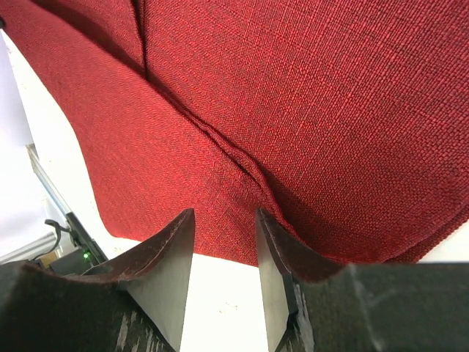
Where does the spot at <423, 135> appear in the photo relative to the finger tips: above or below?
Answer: above
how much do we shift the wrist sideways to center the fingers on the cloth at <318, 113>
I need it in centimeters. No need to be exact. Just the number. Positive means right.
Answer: 4
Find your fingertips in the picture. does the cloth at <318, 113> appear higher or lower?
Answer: higher
